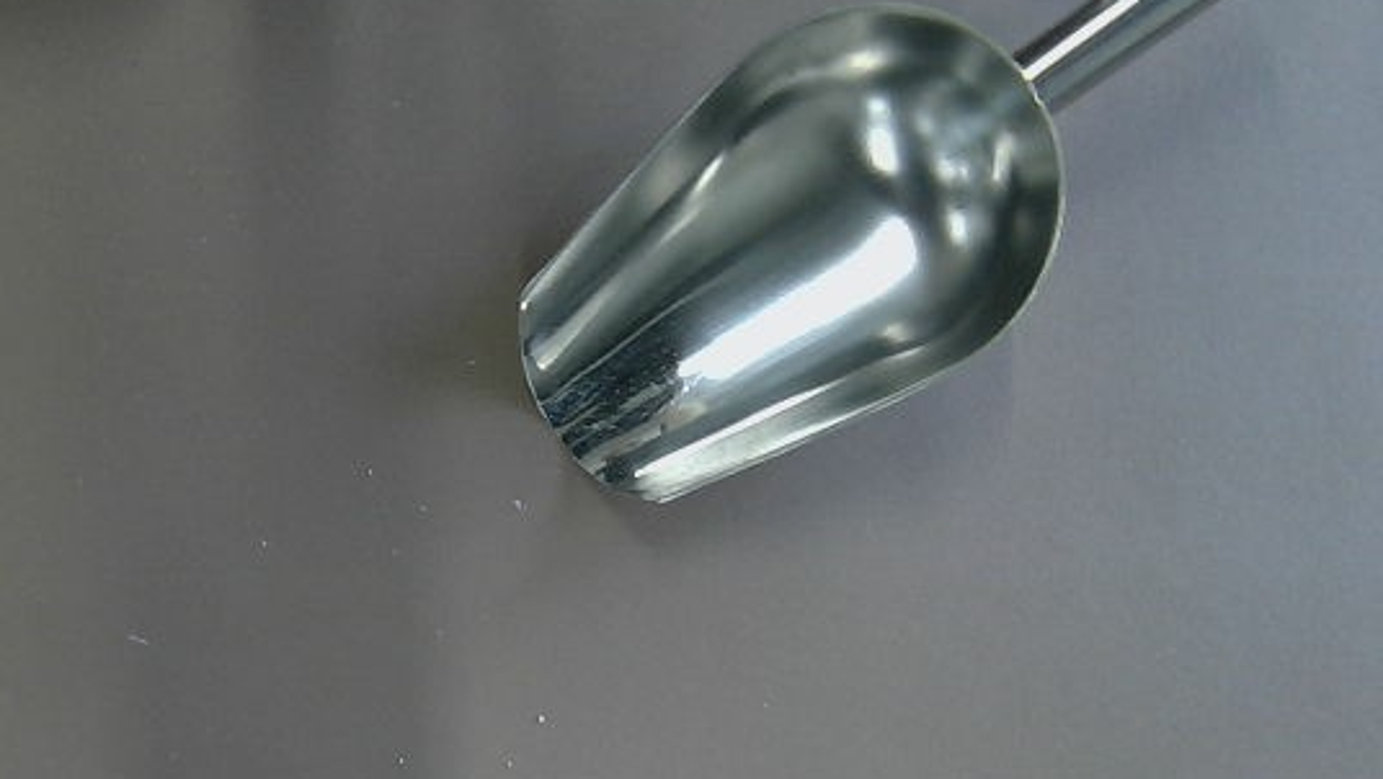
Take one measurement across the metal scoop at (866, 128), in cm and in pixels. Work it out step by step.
Physical size ≈ 9.2 cm
Opposite edges: (781, 33), (1023, 305)
Size in pixels = √((1023 - 781)² + (305 - 33)²) = 364 px
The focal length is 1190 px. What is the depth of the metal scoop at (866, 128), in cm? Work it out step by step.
Distance from the camera = focal length × physical size / size in pixels = 1190 × 9.2 / 364 = 30.1 cm
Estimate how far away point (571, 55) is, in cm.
34.2
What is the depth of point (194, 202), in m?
0.346
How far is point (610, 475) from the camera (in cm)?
33.8
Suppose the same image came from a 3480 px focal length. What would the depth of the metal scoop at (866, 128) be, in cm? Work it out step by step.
Distance from the camera = focal length × physical size / size in pixels = 3480 × 9.2 / 364 = 88.0 cm
